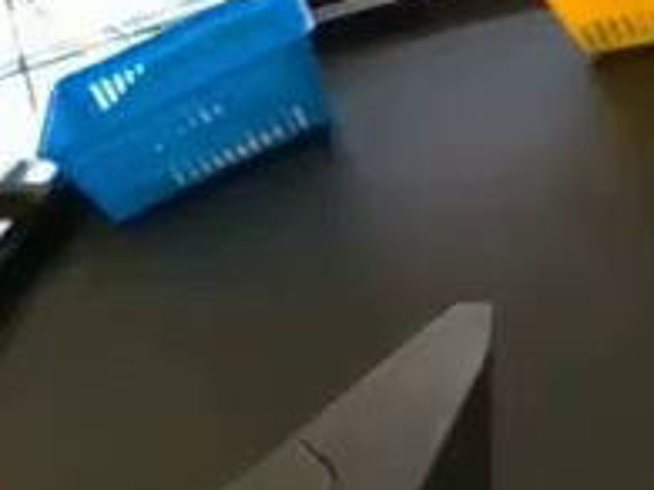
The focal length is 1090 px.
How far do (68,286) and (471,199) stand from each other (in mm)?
222

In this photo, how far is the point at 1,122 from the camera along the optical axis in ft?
12.049

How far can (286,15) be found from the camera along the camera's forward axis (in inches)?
25.03

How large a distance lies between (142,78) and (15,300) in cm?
15.7

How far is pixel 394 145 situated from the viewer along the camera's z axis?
1.771 ft

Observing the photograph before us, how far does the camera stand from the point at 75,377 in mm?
499

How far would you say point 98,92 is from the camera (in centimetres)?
66.5

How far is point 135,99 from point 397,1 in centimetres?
16.7

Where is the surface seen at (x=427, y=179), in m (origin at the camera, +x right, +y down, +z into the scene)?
(0.048, -0.030, 0.500)

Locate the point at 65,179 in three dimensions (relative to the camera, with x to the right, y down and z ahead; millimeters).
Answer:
(-143, -38, 636)

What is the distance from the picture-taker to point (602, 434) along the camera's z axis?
1.070 feet

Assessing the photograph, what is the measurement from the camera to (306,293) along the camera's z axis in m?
0.467

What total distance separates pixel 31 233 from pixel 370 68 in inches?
8.10

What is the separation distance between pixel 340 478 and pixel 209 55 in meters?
0.605

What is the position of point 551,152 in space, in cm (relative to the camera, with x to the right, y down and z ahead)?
(9.9, -4.0, 46.7)

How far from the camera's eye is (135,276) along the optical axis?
54.8cm

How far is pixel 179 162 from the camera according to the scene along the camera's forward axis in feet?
1.924
